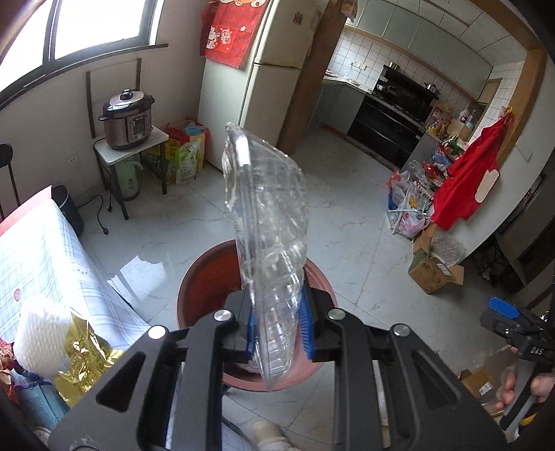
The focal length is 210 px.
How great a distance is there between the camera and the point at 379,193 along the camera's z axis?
208.7 cm

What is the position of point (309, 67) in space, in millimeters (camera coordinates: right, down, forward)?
(232, -1140, 1266)

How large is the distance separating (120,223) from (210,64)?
3.810ft

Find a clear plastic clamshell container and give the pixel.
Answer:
[267, 208]

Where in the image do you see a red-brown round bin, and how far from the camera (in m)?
(198, 278), 0.323 m

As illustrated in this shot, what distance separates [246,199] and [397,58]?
3556mm

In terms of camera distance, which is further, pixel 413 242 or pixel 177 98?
pixel 413 242

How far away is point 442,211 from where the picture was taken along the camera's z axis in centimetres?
122.8

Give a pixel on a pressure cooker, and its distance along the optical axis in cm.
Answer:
(127, 118), 71.5 cm

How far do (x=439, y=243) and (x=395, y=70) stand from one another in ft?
8.19

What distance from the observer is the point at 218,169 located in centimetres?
159.8

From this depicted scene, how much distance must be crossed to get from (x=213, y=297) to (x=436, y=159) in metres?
2.44

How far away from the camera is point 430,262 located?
4.201 feet

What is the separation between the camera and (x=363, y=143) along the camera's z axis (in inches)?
106.72

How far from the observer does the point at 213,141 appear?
4.693ft

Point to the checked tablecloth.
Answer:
(42,249)

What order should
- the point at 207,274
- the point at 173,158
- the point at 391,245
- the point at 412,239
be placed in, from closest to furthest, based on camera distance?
the point at 207,274 → the point at 173,158 → the point at 391,245 → the point at 412,239

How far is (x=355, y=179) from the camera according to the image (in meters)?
2.10

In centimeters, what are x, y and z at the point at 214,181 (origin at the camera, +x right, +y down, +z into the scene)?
(-45.9, -29.9, 149.9)

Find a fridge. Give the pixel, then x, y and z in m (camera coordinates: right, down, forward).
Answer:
(274, 69), at (-0.019, -0.907, 1.035)

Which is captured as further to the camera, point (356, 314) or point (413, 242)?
point (413, 242)

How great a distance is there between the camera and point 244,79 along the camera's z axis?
1.02 metres
